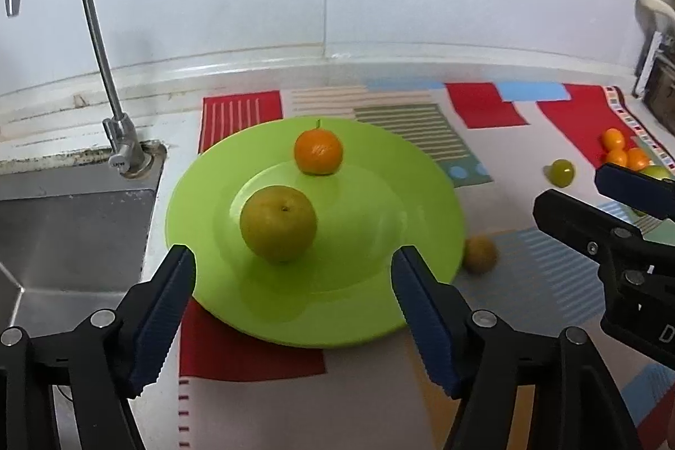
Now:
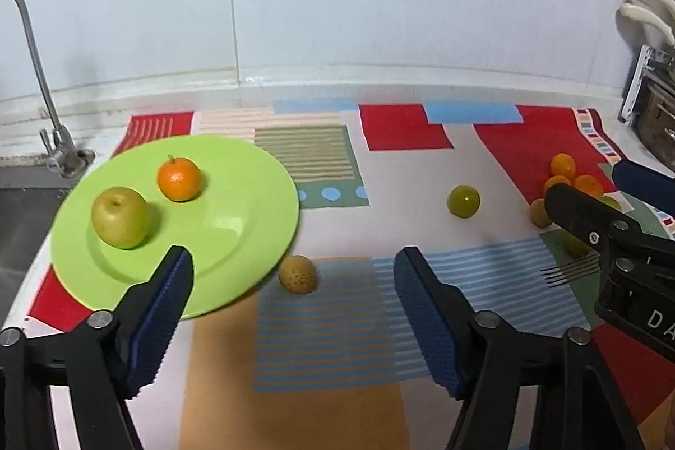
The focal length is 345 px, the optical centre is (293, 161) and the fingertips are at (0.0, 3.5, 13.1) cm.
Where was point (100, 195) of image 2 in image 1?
[252, 198]
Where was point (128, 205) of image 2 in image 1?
[297, 209]
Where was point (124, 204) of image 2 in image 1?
[292, 209]
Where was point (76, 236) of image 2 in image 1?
[203, 244]
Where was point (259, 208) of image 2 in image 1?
[411, 191]
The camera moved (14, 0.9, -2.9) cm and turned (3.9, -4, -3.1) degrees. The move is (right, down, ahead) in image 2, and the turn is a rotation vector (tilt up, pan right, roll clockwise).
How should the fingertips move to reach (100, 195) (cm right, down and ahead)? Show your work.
Match in image 1: (252, 198)
Lens distortion: too large to triangulate
Estimated depth ≈ 23.7 cm
Right of the camera ≈ -14.9 cm
Down from the camera ≈ 2.6 cm
Offset = (right, down, depth) - fingertips = (-14.9, 2.6, 23.7) - (0.0, 3.5, 13.1) = (-14.9, -0.9, 10.6) cm
Between the fingers? no
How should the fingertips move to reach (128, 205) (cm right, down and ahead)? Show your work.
Match in image 1: (297, 209)
Lens distortion: too large to triangulate
Estimated depth ≈ 23.8 cm
Right of the camera ≈ -12.4 cm
Down from the camera ≈ 3.3 cm
Offset = (right, down, depth) - fingertips = (-12.4, 3.3, 23.8) - (0.0, 3.5, 13.1) = (-12.4, -0.2, 10.7) cm
Between the fingers? no
